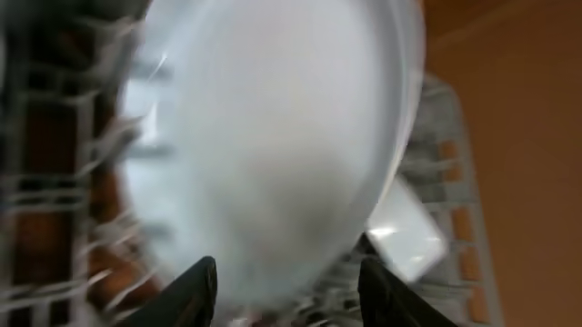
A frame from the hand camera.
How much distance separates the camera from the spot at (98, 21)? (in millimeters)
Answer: Its depth is about 211 mm.
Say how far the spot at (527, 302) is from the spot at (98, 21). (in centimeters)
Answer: Looks like 61.6 cm.
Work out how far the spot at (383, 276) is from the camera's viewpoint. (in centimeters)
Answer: It's about 7.7 cm away.
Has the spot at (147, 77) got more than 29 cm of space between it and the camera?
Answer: nope
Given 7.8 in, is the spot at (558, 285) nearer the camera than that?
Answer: nope
